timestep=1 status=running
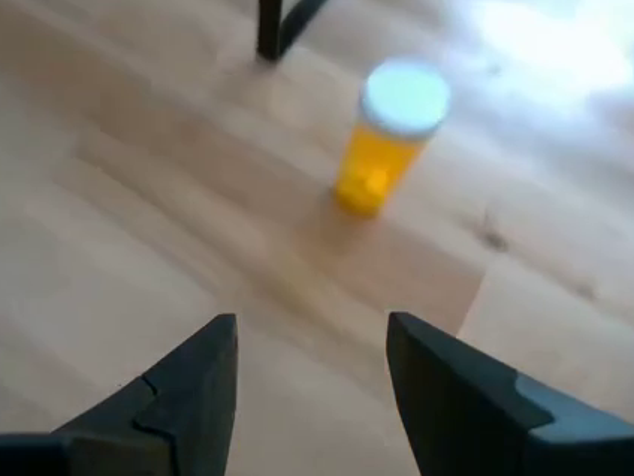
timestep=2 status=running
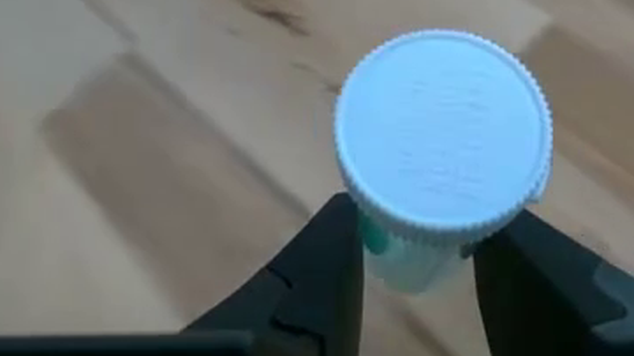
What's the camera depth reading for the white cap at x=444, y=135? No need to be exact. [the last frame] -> approximately 71 millimetres
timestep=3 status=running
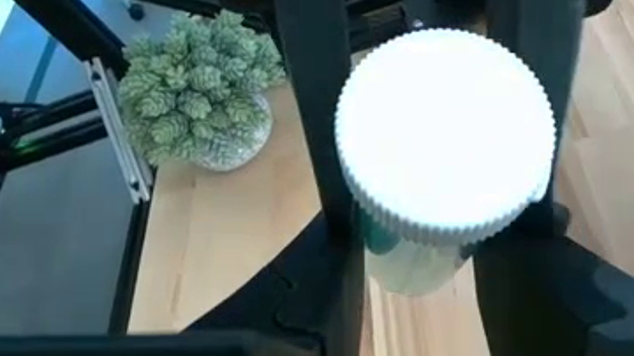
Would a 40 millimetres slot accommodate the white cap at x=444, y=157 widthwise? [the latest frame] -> yes
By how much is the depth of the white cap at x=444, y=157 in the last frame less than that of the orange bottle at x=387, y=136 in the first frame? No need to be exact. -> 77 millimetres
